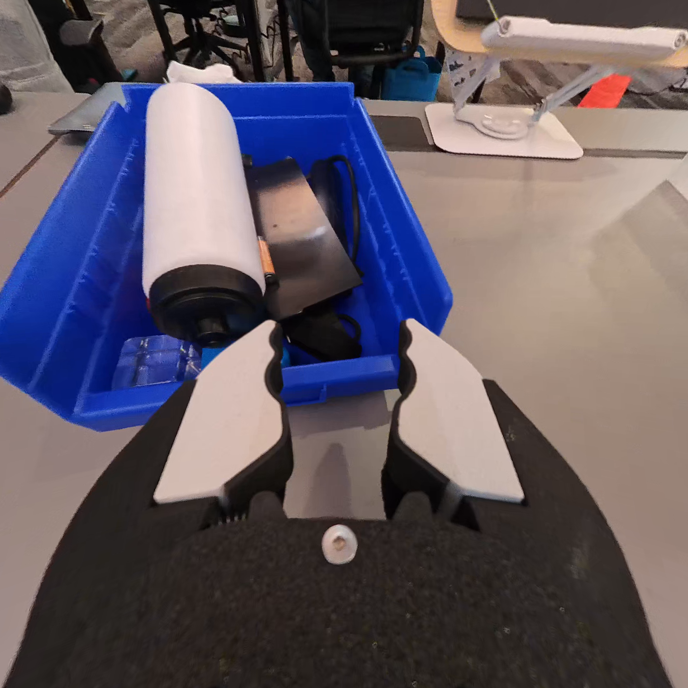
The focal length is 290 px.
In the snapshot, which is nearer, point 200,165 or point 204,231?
point 204,231

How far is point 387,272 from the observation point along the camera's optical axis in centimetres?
21.7

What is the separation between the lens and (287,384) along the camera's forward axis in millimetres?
170

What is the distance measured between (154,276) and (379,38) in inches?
72.55

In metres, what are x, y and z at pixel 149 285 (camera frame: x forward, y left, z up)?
(0.167, 0.113, 0.034)

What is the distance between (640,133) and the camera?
482mm

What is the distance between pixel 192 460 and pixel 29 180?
50.6cm

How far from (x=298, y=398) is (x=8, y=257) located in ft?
1.115

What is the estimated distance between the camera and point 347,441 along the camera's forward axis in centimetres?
20.6

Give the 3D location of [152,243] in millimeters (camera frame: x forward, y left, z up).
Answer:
(171, 113, 60)

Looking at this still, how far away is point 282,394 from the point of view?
176mm

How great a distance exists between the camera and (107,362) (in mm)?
182

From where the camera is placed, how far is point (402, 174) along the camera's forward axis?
390 millimetres

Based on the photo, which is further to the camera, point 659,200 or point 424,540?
point 659,200

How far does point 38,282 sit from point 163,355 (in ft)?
0.224

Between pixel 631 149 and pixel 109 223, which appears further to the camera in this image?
pixel 631 149

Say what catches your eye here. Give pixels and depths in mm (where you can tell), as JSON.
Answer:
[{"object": "black cable", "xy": [354, 208]}, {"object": "small orange battery", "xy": [266, 262]}, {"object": "black cap", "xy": [206, 302], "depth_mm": 163}, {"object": "black flat sleeve", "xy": [297, 238], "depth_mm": 243}, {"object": "blue bin", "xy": [405, 268], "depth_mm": 187}]

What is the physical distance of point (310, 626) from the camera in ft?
0.133
